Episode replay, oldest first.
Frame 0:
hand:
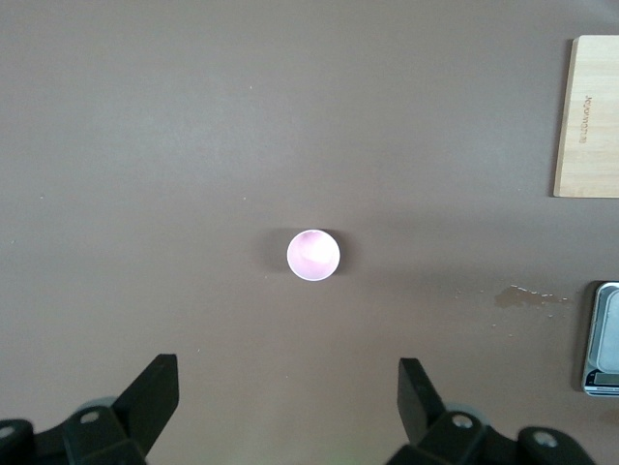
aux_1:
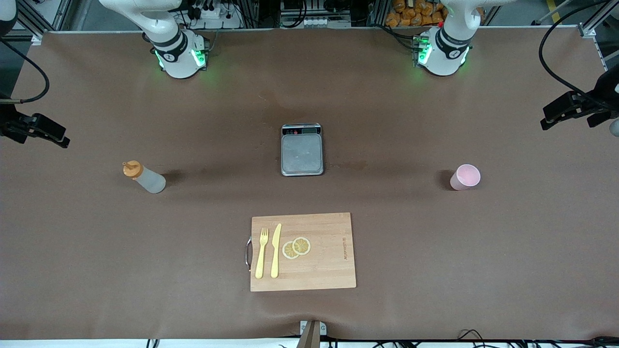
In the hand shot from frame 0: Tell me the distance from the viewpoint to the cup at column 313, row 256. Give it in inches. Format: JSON {"answer_in": 24.9}
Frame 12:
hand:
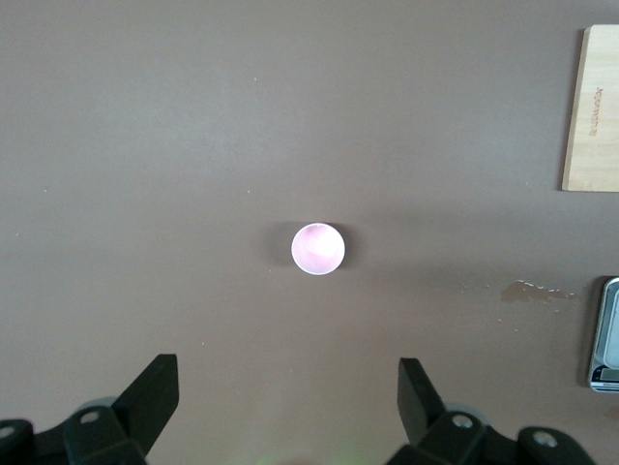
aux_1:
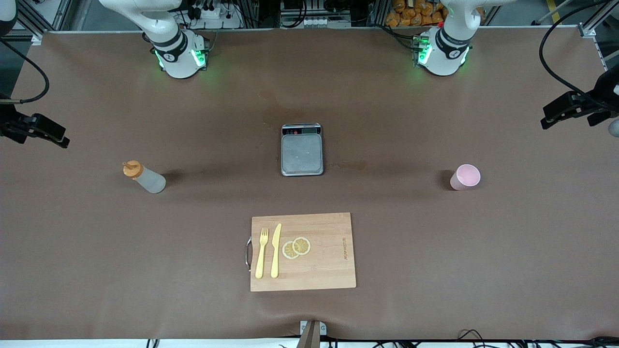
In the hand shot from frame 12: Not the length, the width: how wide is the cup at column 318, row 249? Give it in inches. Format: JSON {"answer_in": 3.4}
